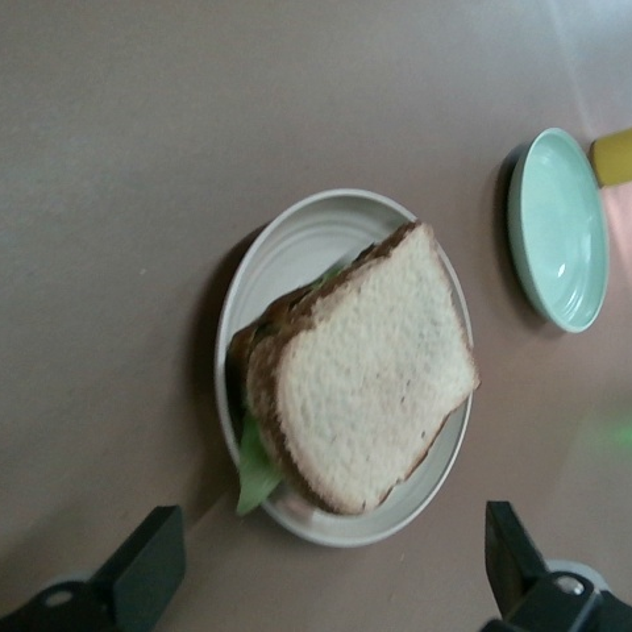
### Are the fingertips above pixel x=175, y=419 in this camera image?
nope

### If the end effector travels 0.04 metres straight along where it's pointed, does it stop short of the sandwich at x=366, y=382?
yep

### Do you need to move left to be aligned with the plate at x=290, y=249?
yep

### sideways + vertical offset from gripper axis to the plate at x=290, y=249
3.5 centimetres left; 9.2 centimetres up

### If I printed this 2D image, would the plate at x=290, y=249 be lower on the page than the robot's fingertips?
nope

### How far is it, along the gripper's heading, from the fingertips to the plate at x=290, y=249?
roughly 13.1 centimetres

